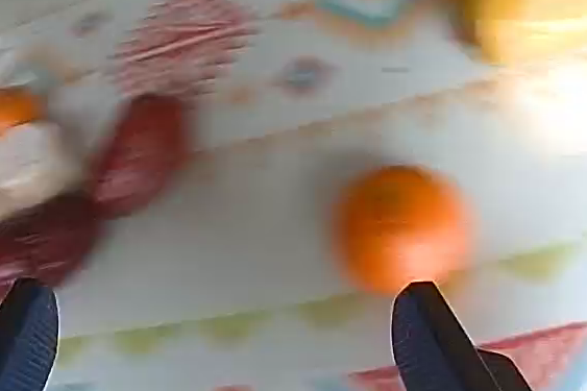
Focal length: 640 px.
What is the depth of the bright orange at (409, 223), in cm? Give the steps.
Real size: about 3.6 cm
Edge pixels: (336, 247), (466, 206)
Size in the image = sqrt((466 - 336)^2 + (247 - 206)^2) = 136 px
Depth = focal length * real size / size in the image = 640 * 3.6 / 136 = 16.9 cm
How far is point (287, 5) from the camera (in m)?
0.284
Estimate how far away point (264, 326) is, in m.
0.182
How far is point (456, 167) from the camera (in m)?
0.193
